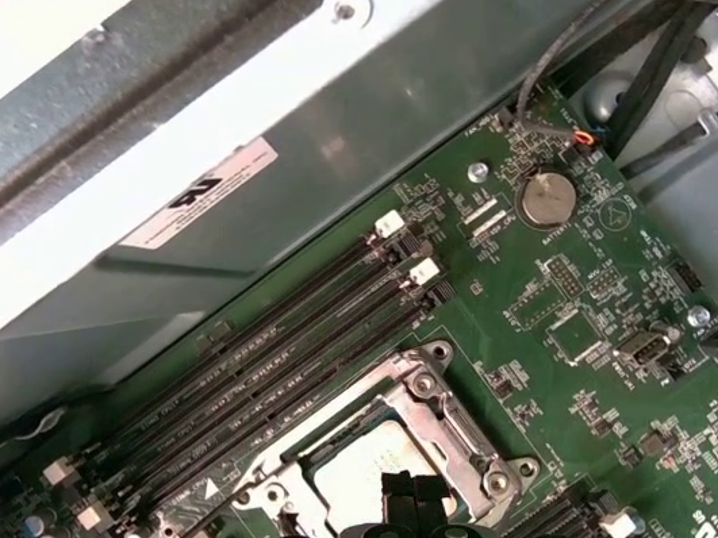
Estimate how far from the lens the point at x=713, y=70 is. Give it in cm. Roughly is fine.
21 cm
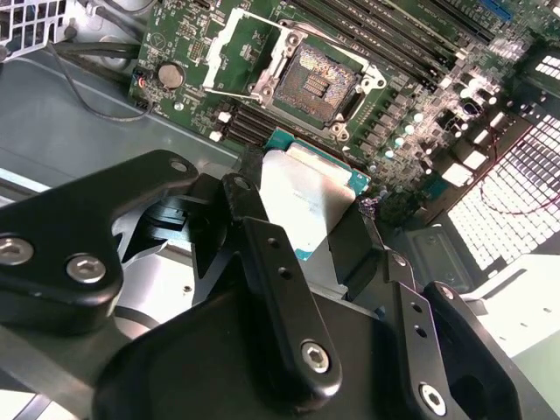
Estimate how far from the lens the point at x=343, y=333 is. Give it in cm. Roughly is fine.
8 cm
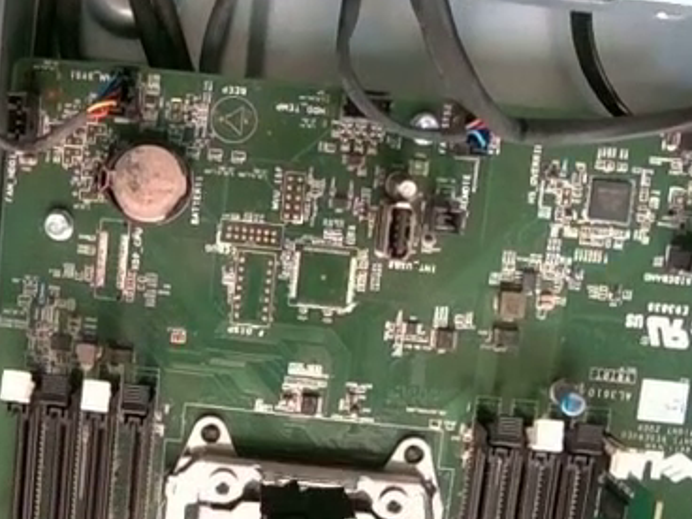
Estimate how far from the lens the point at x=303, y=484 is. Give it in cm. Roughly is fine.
20 cm
